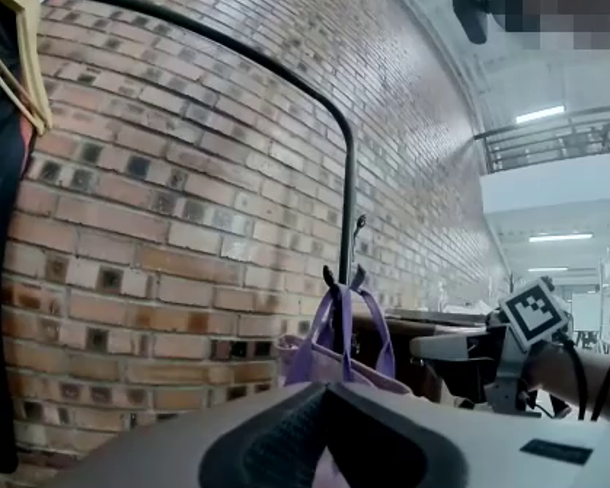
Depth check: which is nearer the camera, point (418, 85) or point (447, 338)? point (447, 338)
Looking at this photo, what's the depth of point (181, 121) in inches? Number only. 19.6
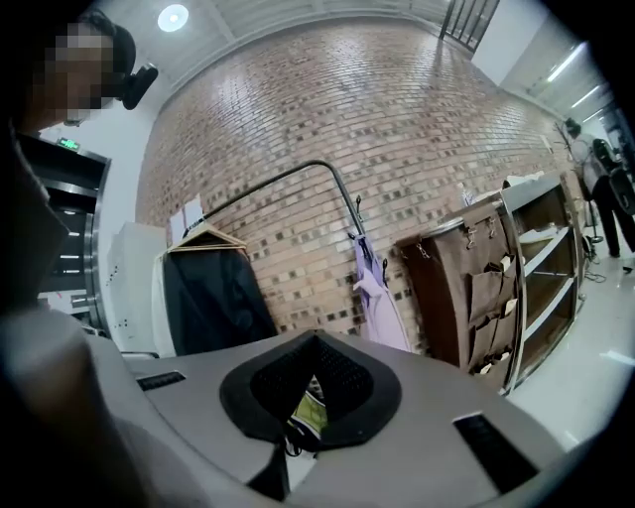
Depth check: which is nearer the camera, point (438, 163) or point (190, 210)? point (438, 163)
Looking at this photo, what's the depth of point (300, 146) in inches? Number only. 35.7
